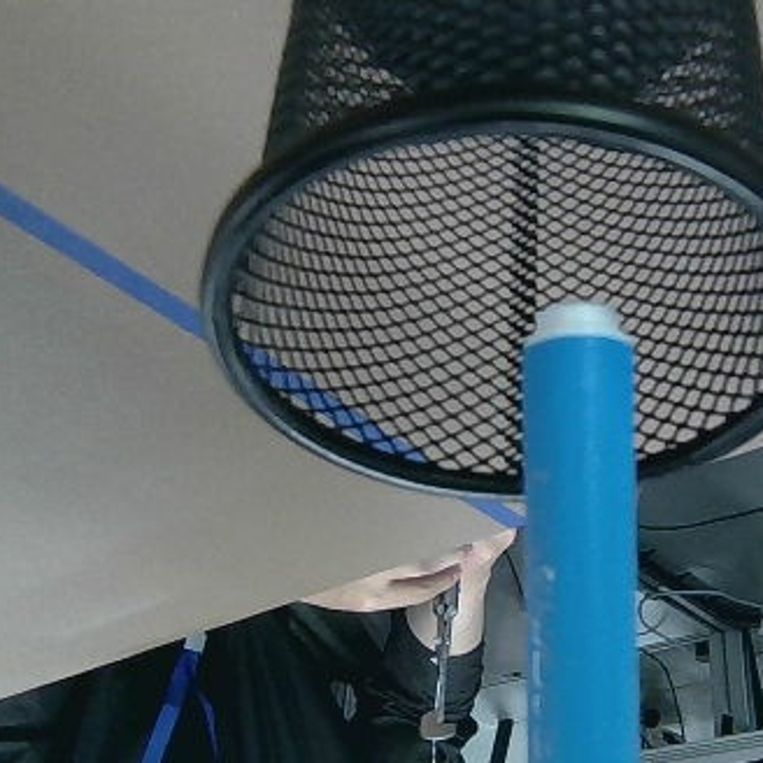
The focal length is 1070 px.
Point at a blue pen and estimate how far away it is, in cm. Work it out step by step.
Pixel: (585, 689)
Endpoints: (529, 682), (639, 681)
Size in pixels = √((639 − 529)² + (682 − 681)²) = 110 px
Physical size ≈ 1.3 cm
Depth = focal length × physical size ÷ size in pixels = 1070 × 1.3 ÷ 110 = 12.6 cm
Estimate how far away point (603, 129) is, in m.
0.123
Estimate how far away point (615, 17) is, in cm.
13.6
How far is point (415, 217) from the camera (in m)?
0.198
